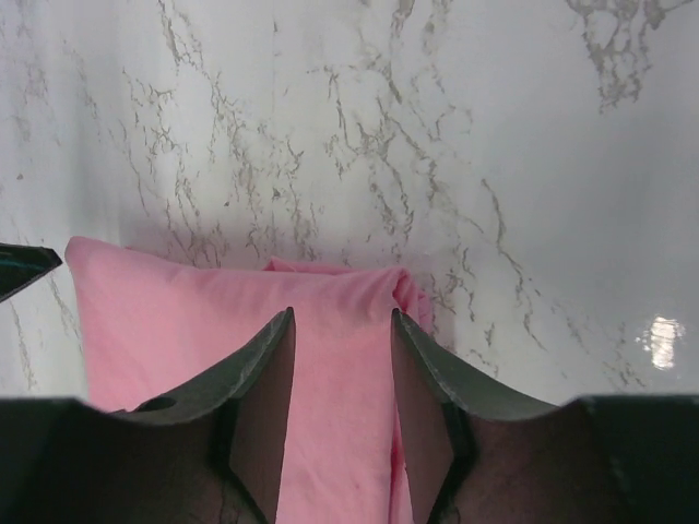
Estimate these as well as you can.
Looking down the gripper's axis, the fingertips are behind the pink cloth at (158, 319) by 40 mm.
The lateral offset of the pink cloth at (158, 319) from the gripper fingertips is 95 mm to the left.
